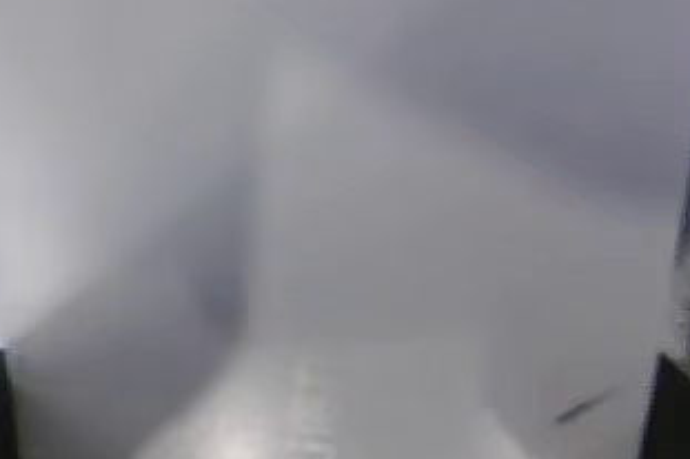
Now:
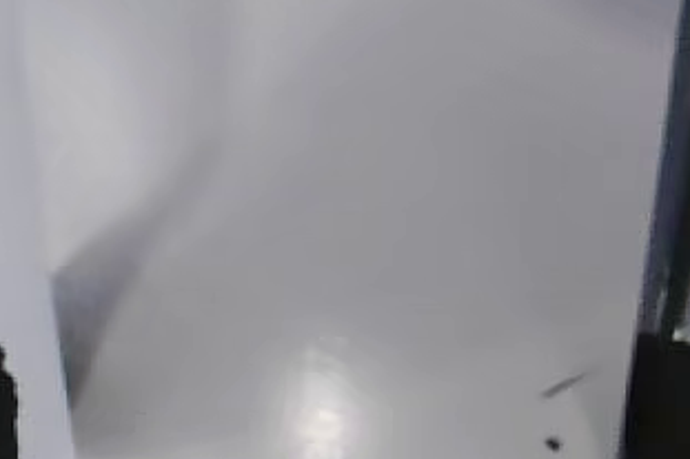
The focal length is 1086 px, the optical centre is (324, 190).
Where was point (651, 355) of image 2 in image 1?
on the gripper
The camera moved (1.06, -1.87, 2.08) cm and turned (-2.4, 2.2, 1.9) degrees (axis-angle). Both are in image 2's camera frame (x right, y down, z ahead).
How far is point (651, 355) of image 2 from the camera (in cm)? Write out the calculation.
Match in image 1: it moves with the camera, so can't triangulate
Depth by eye ≈ 11.3 cm
